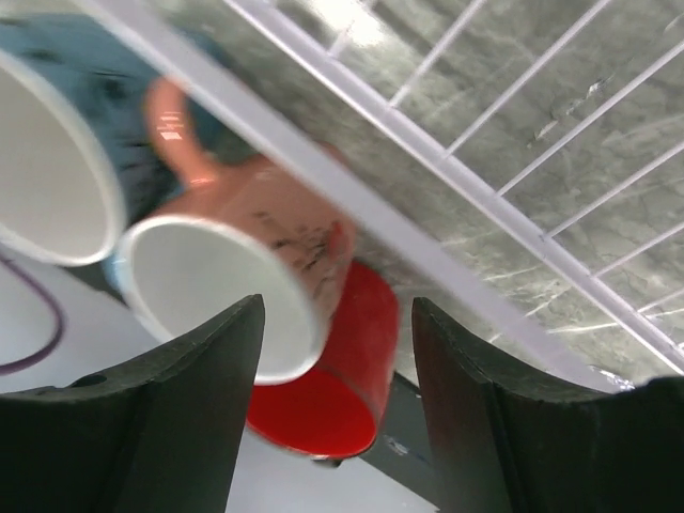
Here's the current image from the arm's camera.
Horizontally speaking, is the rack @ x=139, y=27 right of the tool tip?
no
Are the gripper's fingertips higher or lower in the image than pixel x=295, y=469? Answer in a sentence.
In the image, the gripper's fingertips appear higher than pixel x=295, y=469.
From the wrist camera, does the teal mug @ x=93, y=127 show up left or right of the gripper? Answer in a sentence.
From the hand's current position, the teal mug @ x=93, y=127 is to the left.
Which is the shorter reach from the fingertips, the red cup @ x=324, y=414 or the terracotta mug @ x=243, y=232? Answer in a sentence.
Considering the red cup and the terracotta mug @ x=243, y=232, the one nearest the gripper tips turns out to be the terracotta mug.
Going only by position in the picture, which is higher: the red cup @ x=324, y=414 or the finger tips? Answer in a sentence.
In the picture, the finger tips appear higher than the red cup @ x=324, y=414.
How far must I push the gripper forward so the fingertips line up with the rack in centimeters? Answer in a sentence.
The remaining forward travel before the fingers are even with the rack is 1.9 cm.
